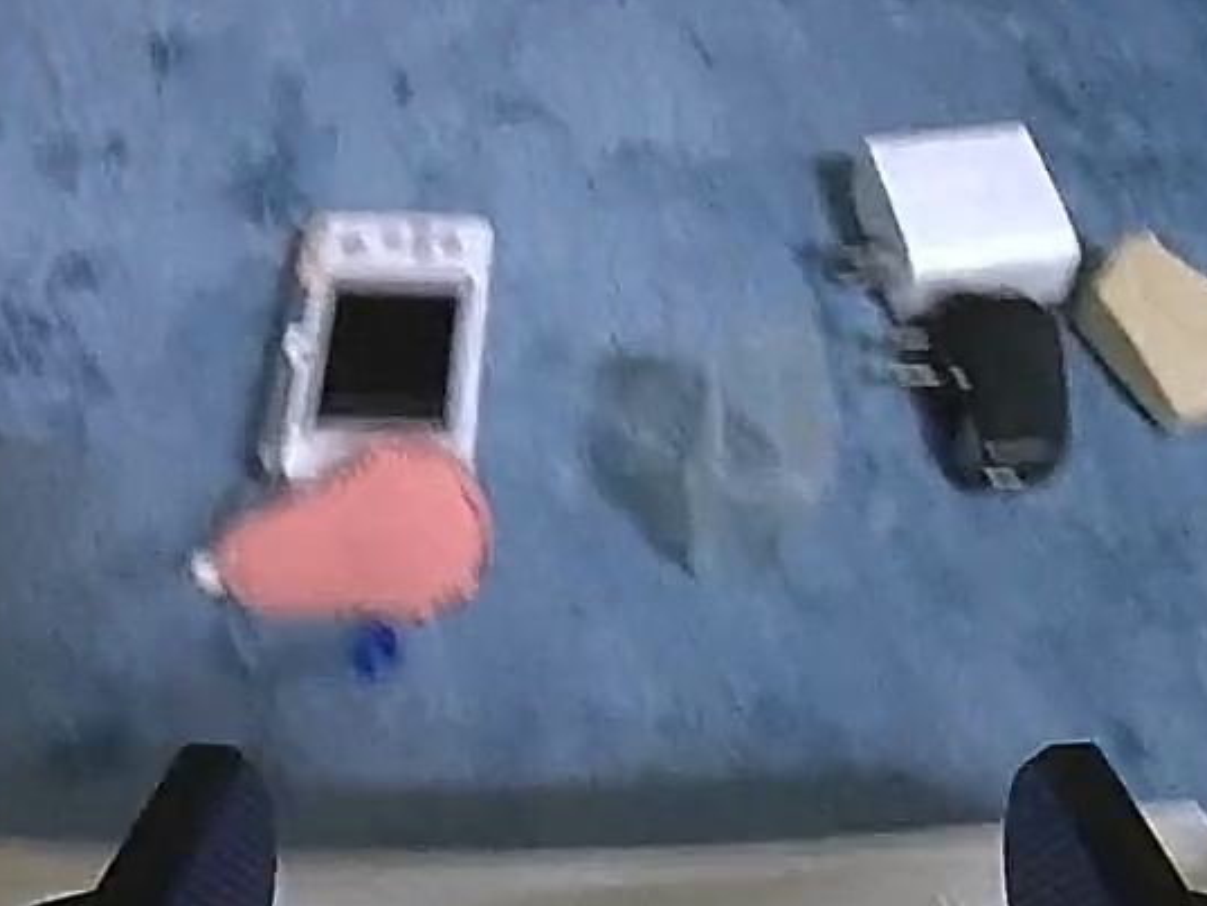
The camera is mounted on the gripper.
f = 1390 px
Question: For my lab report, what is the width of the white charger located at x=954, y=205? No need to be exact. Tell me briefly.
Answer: That'd be about 0.06 meters.

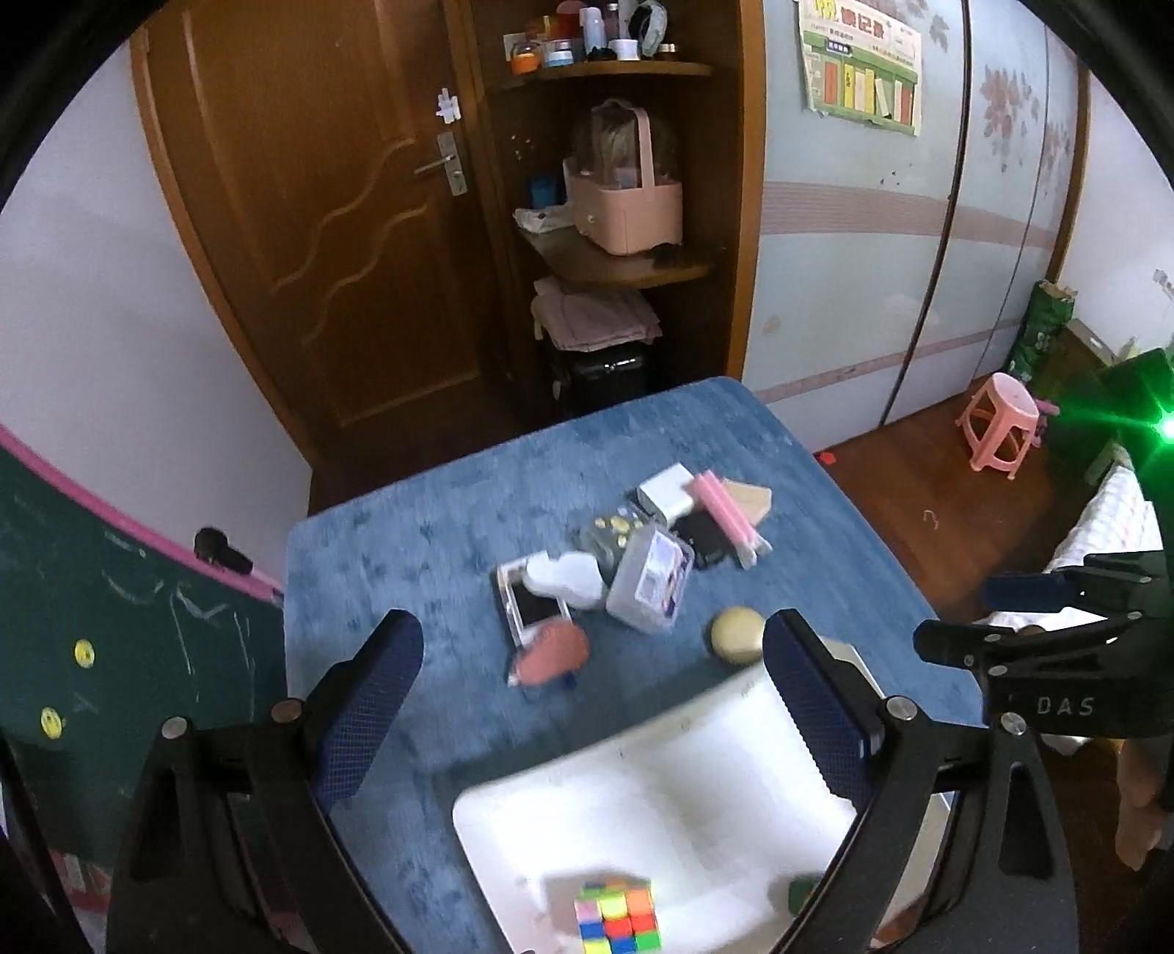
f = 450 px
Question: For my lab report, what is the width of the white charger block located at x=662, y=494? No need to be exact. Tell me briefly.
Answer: That'd be about 0.06 meters.

